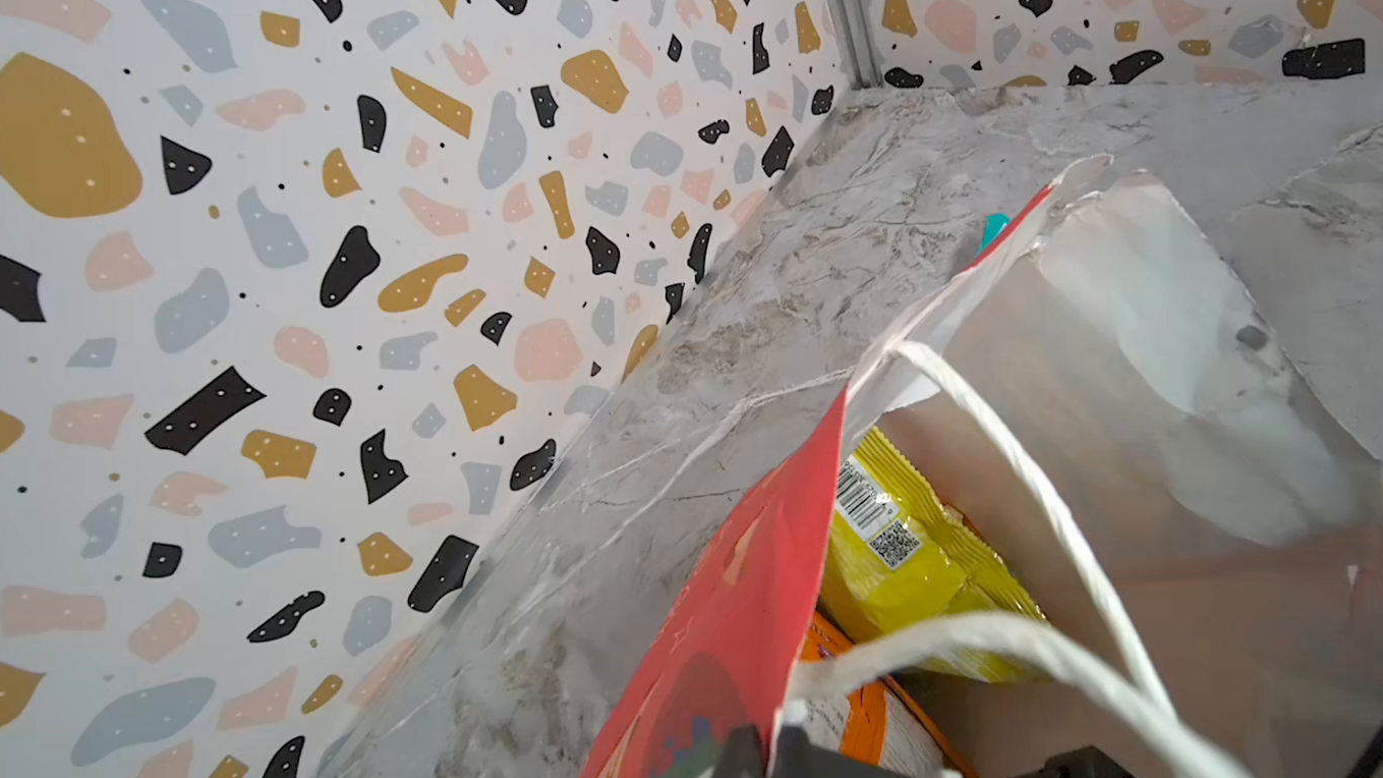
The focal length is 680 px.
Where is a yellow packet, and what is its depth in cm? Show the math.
Location: (906, 568)
Endpoints: (844, 633), (962, 520)
Size in the image = √((962 − 844)² + (633 − 520)²) = 163 px
True size ≈ 6.6 cm
Depth = focal length × true size / size in the image = 680 × 6.6 / 163 = 27.5 cm
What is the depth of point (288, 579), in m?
0.44
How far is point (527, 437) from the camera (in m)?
0.56
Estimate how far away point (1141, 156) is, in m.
0.56
